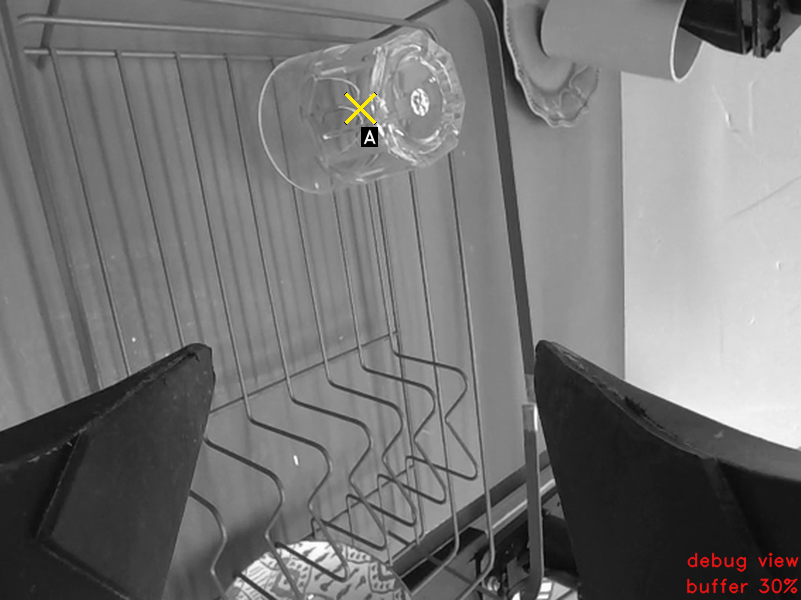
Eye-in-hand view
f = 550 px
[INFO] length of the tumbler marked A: 0.118 m
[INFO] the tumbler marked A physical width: 0.072 m
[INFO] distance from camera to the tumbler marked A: 0.264 m
